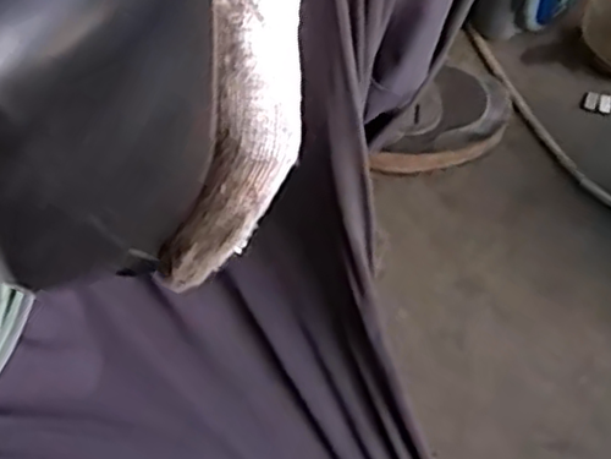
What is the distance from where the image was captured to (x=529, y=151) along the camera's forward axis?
30.58 inches

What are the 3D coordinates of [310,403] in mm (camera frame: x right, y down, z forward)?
(4, 99, 466)

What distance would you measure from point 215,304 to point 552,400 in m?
0.363

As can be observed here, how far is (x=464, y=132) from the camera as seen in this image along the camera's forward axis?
0.741 m

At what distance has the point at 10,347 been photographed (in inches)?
16.11

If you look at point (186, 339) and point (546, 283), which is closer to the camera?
point (186, 339)

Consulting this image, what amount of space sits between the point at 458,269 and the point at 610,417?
0.606 ft

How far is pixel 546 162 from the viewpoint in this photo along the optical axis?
0.773 m

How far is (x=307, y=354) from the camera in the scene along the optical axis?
0.465 m

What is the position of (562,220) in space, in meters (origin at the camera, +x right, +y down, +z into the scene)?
(0.242, -0.008, 0.758)

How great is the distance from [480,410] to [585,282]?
158mm

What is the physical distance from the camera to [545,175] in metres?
0.770

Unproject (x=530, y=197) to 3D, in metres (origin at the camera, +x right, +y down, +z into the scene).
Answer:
(0.214, -0.030, 0.768)

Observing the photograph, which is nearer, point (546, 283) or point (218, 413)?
point (218, 413)

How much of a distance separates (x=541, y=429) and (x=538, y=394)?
1.16 inches

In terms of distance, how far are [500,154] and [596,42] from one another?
136 millimetres

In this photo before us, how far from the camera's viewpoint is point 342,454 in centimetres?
47.1

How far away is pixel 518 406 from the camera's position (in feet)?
2.258

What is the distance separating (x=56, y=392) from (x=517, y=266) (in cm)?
46.1

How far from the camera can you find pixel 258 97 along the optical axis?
0.233 m
